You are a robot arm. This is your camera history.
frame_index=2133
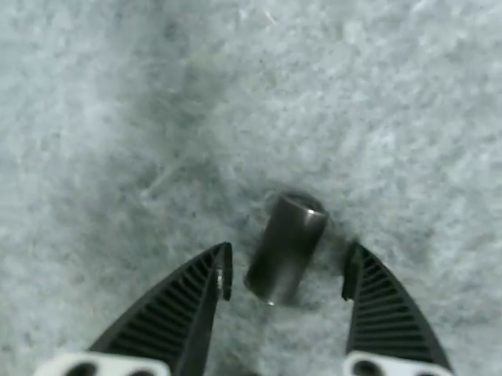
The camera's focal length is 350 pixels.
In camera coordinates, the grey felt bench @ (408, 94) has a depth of 11.1 centimeters.
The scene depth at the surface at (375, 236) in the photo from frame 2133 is 11.4 centimeters.
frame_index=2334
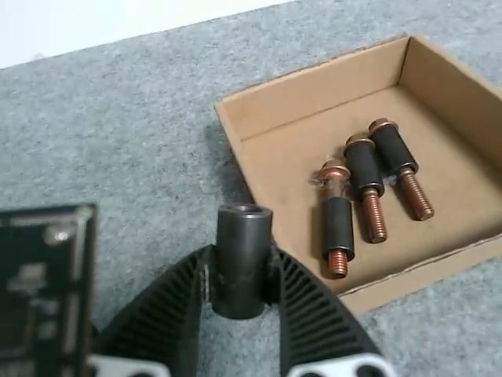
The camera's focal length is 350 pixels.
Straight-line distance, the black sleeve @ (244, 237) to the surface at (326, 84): 16.9 centimeters.
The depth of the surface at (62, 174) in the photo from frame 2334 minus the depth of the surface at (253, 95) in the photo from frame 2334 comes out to 3.8 centimeters.
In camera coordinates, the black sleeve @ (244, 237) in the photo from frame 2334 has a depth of 12.0 centimeters.
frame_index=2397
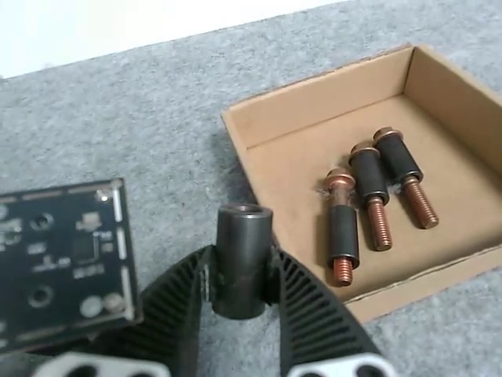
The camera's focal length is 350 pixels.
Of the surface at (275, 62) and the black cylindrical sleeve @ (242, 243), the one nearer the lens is the black cylindrical sleeve @ (242, 243).
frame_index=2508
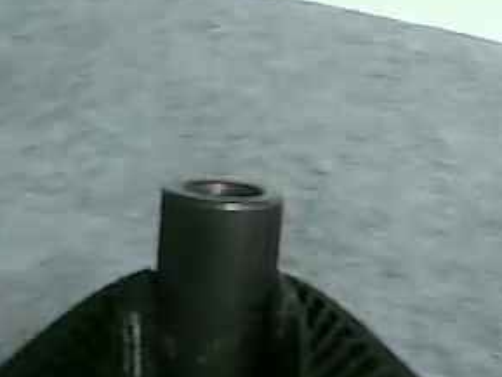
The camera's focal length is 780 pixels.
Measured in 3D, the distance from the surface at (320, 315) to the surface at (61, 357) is 3.9 centimeters.
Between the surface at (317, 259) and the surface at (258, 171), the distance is 5.9 centimeters.
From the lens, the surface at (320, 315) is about 12.0 centimeters away.
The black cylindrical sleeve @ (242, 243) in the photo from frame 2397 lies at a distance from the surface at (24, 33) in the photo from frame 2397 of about 41.1 centimeters.
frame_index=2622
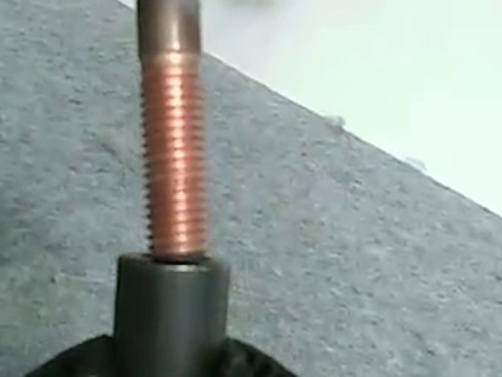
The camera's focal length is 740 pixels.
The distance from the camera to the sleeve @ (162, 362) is 11.8 centimeters.
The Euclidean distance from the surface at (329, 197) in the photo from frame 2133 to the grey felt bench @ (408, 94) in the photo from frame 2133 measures 4.1 centimeters.
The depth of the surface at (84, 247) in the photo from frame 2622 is 32.7 centimeters.
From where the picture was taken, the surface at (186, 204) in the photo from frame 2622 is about 12.6 centimeters away.
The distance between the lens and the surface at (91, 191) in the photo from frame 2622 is 36.6 centimeters.
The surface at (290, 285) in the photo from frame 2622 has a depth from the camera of 35.0 centimeters.
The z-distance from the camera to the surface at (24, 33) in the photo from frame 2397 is 38.5 centimeters.
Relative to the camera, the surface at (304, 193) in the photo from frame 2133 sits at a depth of 12.2 centimeters.
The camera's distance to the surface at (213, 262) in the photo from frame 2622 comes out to 12.6 centimeters.
